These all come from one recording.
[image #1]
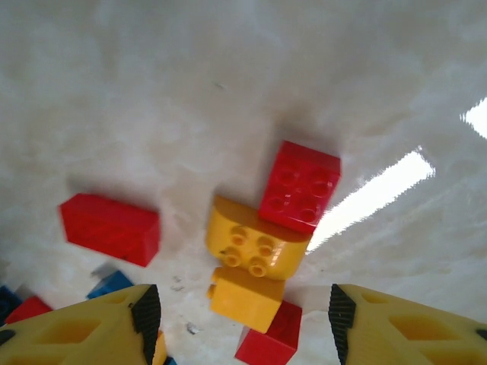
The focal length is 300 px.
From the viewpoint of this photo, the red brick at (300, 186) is 0.144 m away.
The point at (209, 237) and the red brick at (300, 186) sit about 0.070 m from each other.
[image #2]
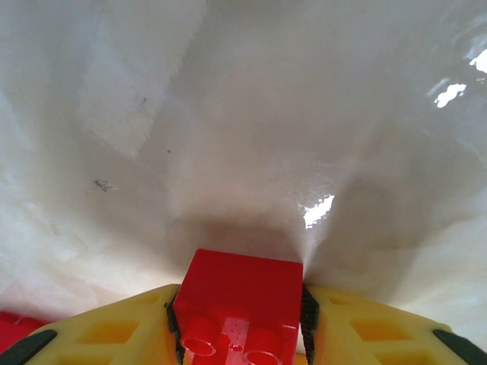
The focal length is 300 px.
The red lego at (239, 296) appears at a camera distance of 0.077 m.
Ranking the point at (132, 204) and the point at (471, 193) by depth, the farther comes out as the point at (132, 204).
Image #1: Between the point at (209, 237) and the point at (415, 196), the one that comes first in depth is the point at (415, 196).
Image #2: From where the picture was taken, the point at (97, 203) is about 0.087 m away.
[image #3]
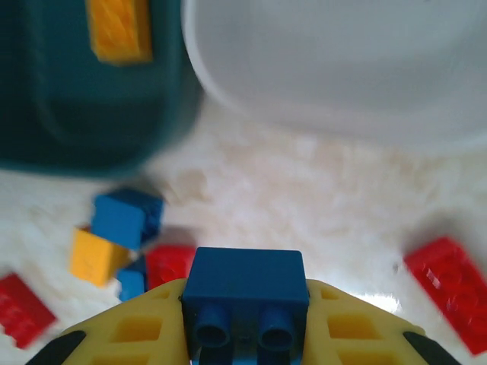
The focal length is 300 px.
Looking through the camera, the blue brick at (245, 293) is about 0.071 m away.
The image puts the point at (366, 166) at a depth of 0.195 m.
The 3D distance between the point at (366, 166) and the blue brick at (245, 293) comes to 0.152 m.
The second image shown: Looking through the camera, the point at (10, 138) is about 0.079 m away.
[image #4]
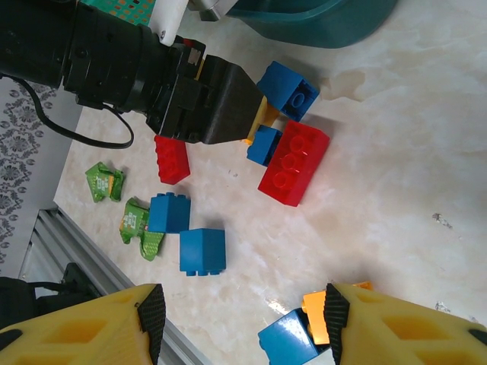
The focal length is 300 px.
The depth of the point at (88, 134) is 0.537 m.
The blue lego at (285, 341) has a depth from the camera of 0.207 m.
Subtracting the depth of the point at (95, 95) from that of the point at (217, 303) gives 0.100 m.
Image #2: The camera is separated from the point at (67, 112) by 0.070 m.
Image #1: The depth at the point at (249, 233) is 0.166 m.
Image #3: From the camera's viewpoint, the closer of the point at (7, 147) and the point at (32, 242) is the point at (7, 147).
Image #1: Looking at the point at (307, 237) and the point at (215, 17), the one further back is the point at (307, 237).
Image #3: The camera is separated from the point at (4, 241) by 0.278 m.
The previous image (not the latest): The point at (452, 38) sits 0.170 m from the camera.
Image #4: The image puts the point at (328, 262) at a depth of 0.230 m.
